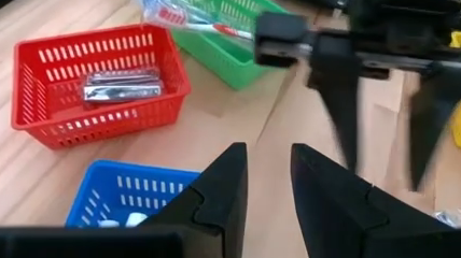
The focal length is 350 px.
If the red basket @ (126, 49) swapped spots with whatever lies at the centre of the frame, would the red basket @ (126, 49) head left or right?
right
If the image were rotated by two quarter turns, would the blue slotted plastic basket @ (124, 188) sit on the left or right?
right
